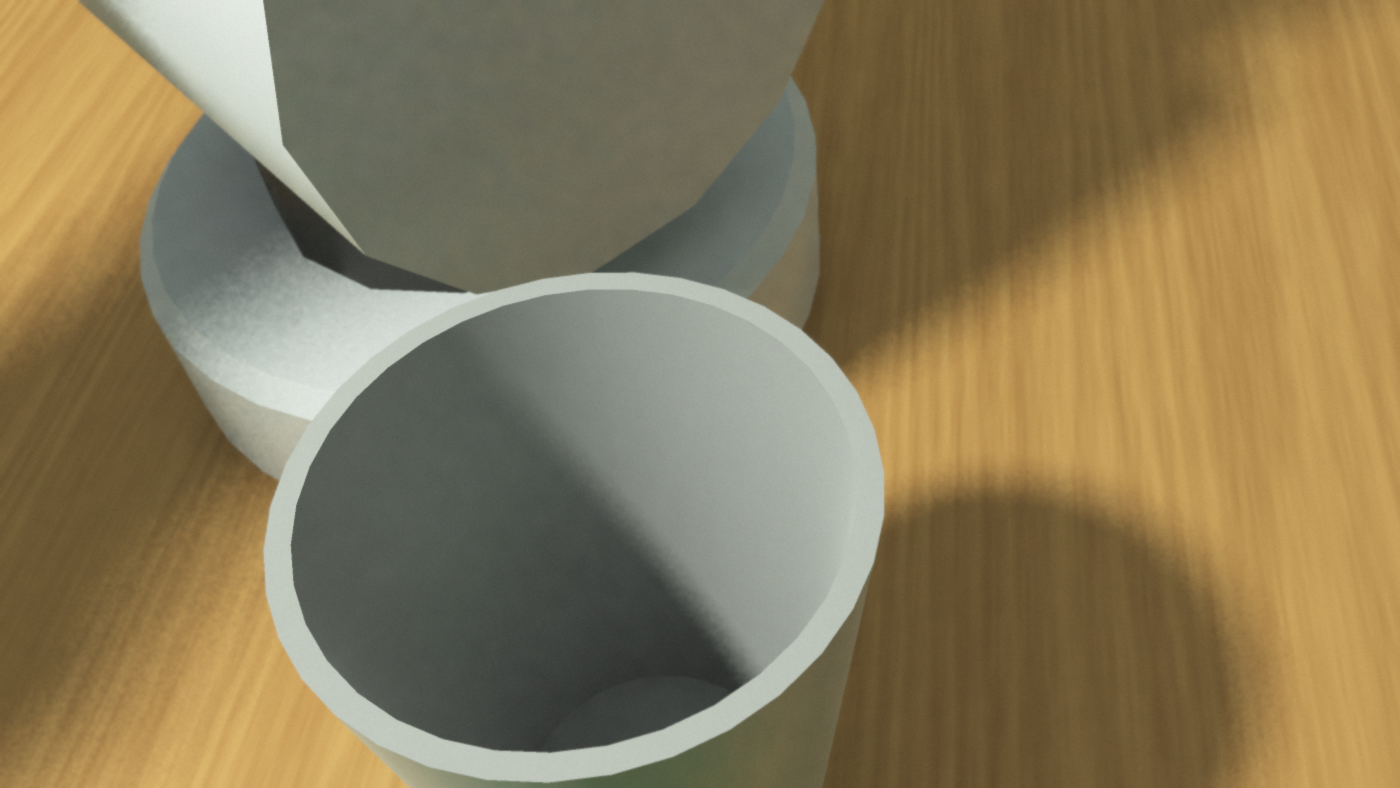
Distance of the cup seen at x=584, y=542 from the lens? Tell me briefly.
20 centimeters or so.
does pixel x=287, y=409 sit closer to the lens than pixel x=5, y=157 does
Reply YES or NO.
YES.
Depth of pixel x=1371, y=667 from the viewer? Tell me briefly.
Approximately 22 centimeters.
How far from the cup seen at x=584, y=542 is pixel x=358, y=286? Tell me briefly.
Looks like 8 centimeters.
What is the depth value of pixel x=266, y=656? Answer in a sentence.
The camera is 24 centimeters from pixel x=266, y=656.
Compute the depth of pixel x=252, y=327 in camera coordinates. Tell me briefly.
Roughly 24 centimeters from the viewpoint.
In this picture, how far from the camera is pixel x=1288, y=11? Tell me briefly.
About 33 centimeters.
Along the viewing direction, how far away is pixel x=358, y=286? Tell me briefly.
About 25 centimeters from the camera.
